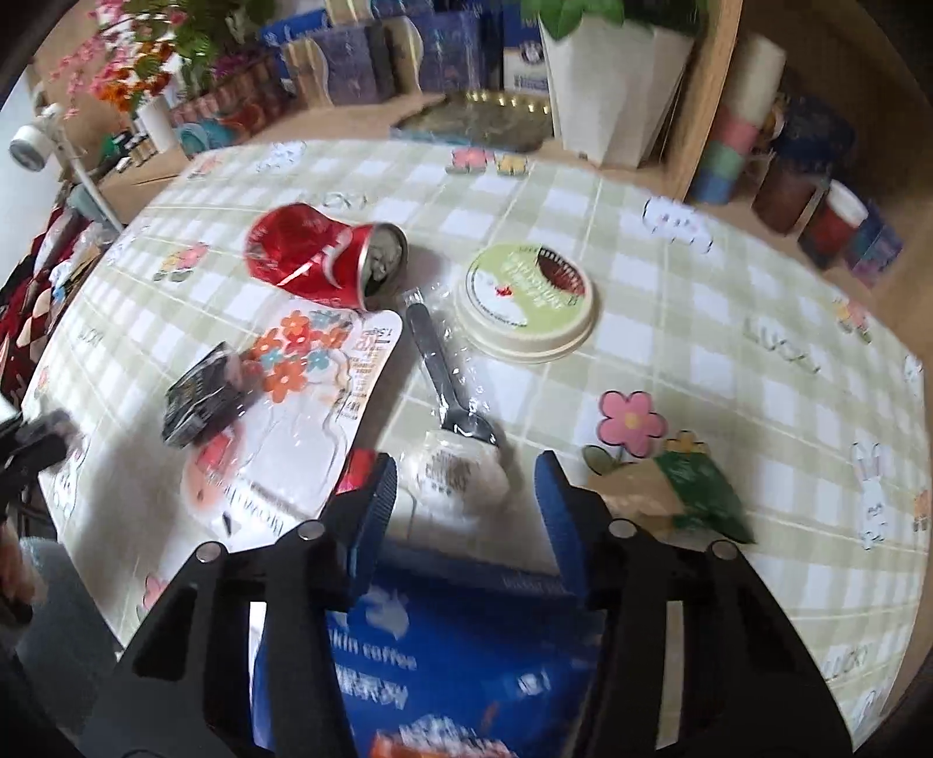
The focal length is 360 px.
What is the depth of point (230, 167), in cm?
37.0
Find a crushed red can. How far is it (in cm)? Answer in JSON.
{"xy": [335, 264], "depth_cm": 17.4}
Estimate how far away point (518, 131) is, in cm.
39.8
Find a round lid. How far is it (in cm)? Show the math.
Position in the image: (523, 304)
Edges: (466, 271), (585, 338)
Span in pixels = √((585 - 466)² + (338 - 271)²) = 137 px
Physical span ≈ 8.1 cm
Depth = focal length × physical span / span in pixels = 360 × 8.1 / 137 = 21.3 cm
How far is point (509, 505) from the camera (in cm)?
16.6
